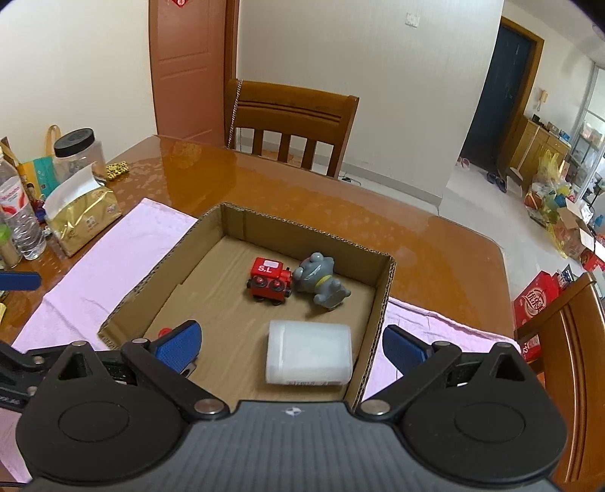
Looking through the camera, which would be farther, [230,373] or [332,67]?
[332,67]

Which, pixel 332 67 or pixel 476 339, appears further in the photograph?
pixel 332 67

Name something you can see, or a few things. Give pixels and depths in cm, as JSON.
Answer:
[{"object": "box", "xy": [383, 299], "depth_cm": 29.9}, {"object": "tub", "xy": [308, 353], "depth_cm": 25.9}]

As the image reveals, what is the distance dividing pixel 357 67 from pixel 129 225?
70.85 inches

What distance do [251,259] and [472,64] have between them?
6.176ft

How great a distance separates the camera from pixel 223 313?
0.333 metres

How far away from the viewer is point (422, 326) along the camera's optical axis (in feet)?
1.163

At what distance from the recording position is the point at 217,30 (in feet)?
4.822

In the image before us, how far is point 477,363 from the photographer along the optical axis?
0.248ft

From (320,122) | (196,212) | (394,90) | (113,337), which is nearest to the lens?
(113,337)

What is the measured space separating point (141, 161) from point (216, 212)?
38.2 centimetres

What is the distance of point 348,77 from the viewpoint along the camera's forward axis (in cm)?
161.2

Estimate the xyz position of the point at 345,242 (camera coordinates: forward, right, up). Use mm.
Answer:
(353, 66, 23)

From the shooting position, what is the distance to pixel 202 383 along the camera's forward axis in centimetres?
26.9

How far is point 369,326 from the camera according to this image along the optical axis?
1.059ft

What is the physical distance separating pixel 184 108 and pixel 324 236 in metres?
1.798

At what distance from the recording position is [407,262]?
17.39 inches

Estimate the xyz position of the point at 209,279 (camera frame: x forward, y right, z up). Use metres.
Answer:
(0.364, -0.110, -0.026)
